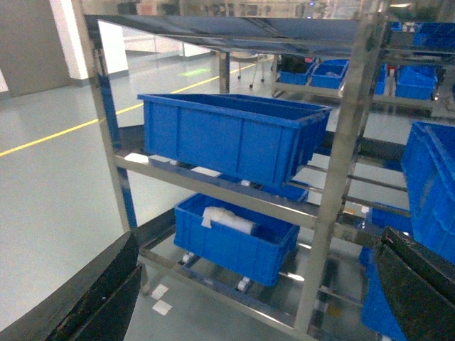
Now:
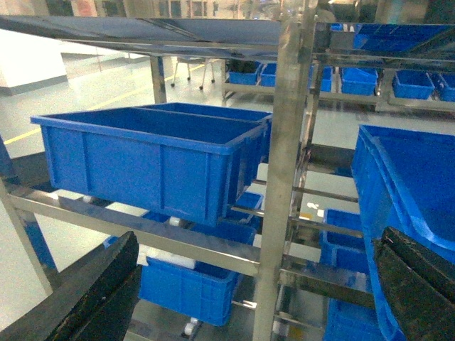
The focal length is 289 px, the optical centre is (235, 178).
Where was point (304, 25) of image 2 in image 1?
[374, 24]
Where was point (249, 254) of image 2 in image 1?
[308, 210]
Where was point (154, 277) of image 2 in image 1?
[215, 238]
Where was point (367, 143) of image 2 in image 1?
[419, 135]
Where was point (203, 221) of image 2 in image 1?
[271, 183]
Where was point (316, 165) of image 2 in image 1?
[366, 158]
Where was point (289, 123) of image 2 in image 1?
[356, 98]
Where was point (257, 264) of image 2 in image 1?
[315, 218]
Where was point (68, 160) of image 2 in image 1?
[163, 130]
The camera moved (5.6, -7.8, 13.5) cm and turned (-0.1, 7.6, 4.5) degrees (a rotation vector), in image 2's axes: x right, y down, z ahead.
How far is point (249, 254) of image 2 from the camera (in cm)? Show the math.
Same point in image 1: (308, 210)
Lens distortion: small
Corrected for the turn = (308, 210) rotated by (0.1, -7.6, -4.5) degrees = (271, 205)
Shift in y = 205 − 254 = -49 px
Pixels from centre = 205 − 178 = 27 px
Depth = (focal length × move down − pixels from centre × move ahead) / shift = (289 × (-7.8) − 27 × 13.5) / (-49) = (-2254.2 − 364.5) / (-49) = -2618.7 / (-49) = 53.4 cm
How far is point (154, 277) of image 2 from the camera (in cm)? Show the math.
Same point in image 1: (215, 238)
Lens distortion: small
Corrected for the turn = (215, 238) rotated by (0.1, -7.6, -4.5) degrees = (181, 241)
Shift in y = 241 − 277 = -36 px
Pixels from centre = 241 − 178 = 63 px
Depth = (focal length × move down − pixels from centre × move ahead) / shift = (289 × (-7.8) − 63 × 13.5) / (-36) = (-2254.2 − 850.5) / (-36) = -3104.7 / (-36) = 86.2 cm
